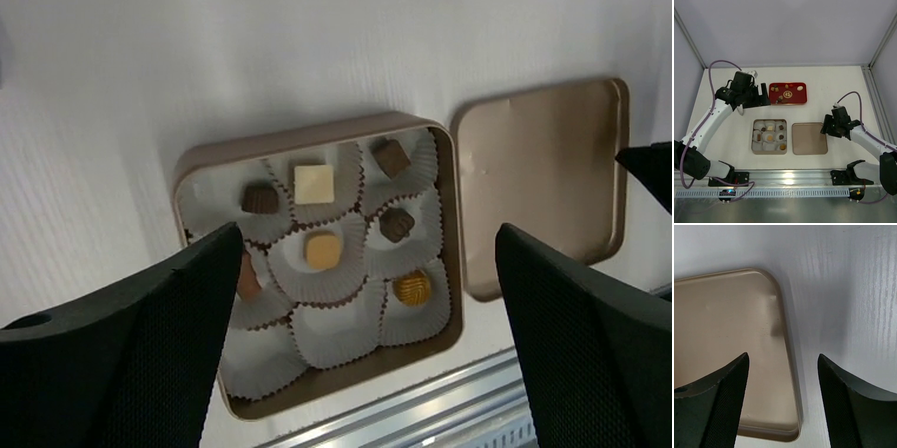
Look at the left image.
distance left right from fingers to the chocolate at (322, 250)? 3.8 centimeters to the left
how far forward must the claw go to be level with the chocolate at (322, 250) ~10.0 centimeters
